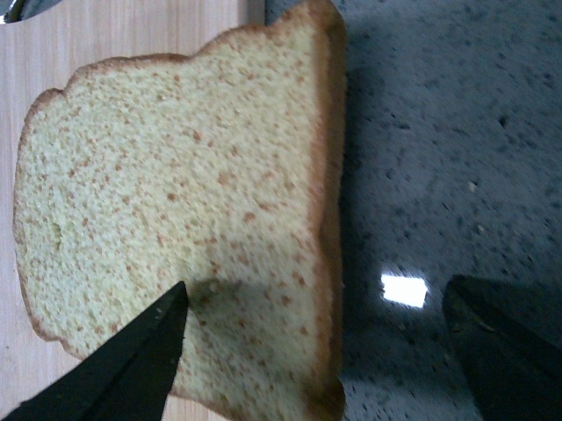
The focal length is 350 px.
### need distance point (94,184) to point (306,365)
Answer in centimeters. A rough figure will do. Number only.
9

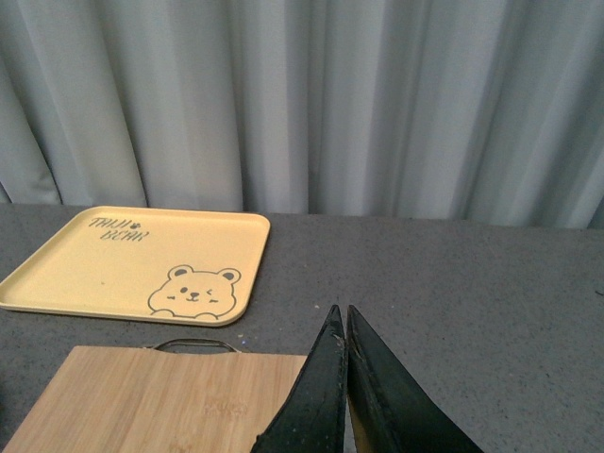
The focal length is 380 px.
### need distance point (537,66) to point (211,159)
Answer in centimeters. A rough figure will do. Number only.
48

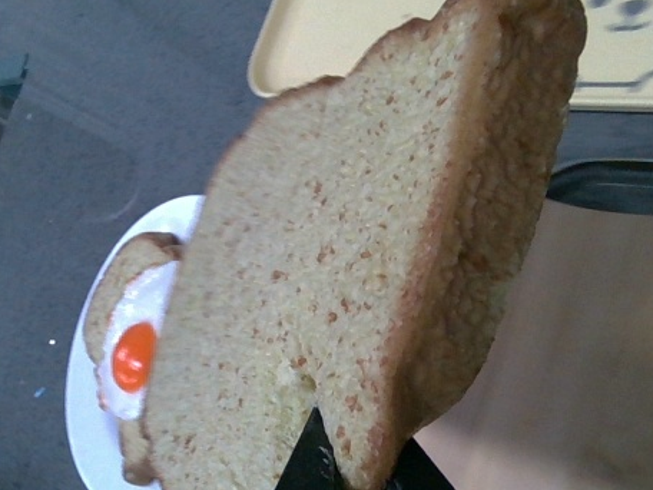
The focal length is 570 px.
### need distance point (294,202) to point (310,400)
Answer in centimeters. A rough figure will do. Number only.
5

